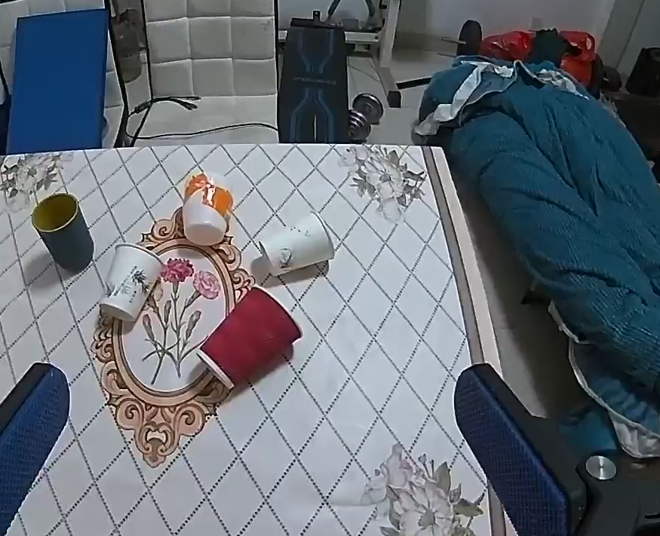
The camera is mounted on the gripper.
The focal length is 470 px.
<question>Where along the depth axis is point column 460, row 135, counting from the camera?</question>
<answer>1714 mm</answer>
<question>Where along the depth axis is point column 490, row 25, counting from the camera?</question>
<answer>2366 mm</answer>
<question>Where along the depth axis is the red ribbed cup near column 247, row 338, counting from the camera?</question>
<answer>529 mm</answer>
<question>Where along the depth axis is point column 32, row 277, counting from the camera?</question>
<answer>601 mm</answer>
